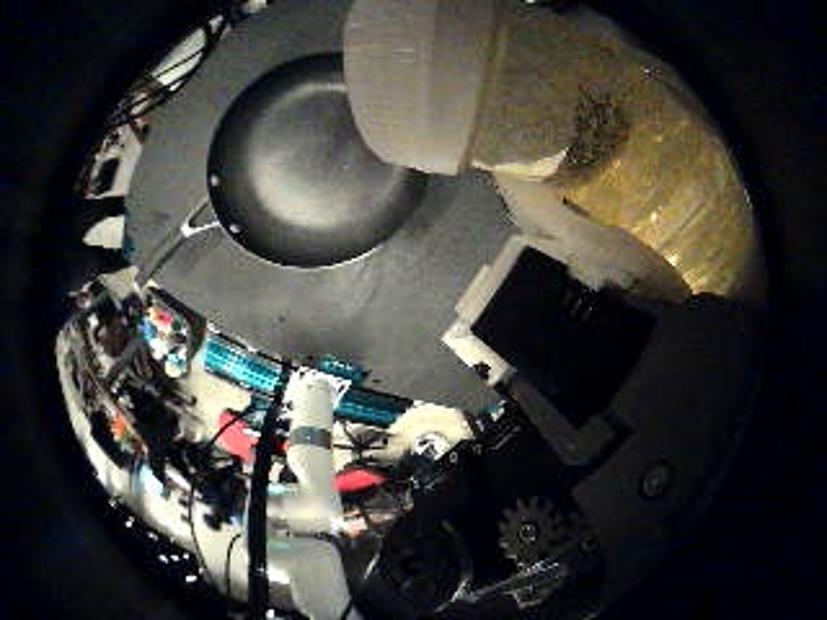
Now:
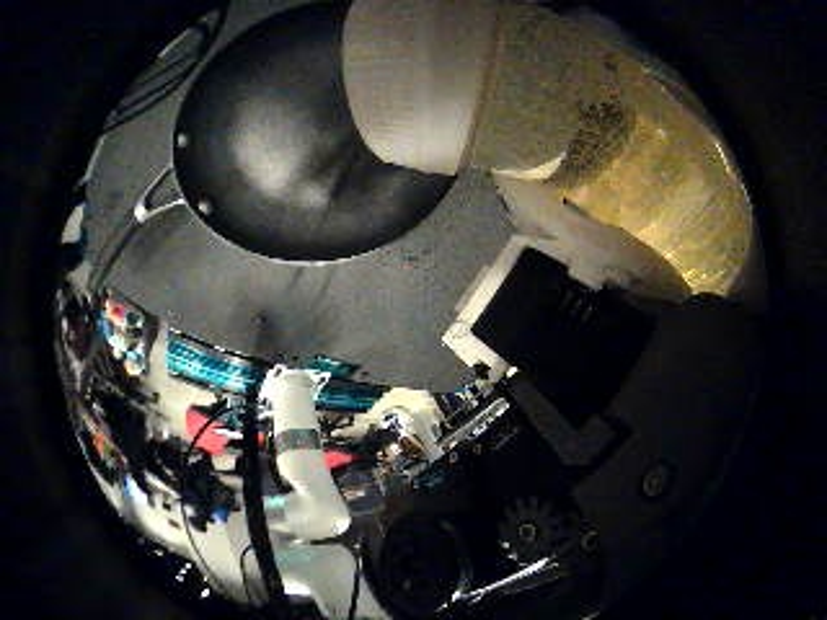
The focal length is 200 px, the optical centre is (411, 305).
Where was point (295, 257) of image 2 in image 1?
[305, 262]
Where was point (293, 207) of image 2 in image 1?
[307, 226]
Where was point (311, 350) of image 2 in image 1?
[326, 349]
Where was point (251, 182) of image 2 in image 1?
[275, 207]
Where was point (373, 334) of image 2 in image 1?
[382, 338]
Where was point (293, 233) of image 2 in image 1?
[306, 246]
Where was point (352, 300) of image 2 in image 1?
[361, 305]
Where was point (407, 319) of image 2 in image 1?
[413, 324]
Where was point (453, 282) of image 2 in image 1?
[457, 288]
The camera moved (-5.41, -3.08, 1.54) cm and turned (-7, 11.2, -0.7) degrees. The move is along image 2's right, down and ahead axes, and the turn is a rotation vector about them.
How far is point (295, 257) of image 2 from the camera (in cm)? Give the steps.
Same point in image 1: (305, 262)
Lens distortion: too large to triangulate
Depth by eye: about 15.4 cm
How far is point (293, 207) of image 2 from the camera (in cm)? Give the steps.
Same point in image 1: (307, 226)
Lens distortion: too large to triangulate
Depth by eye: about 17.0 cm
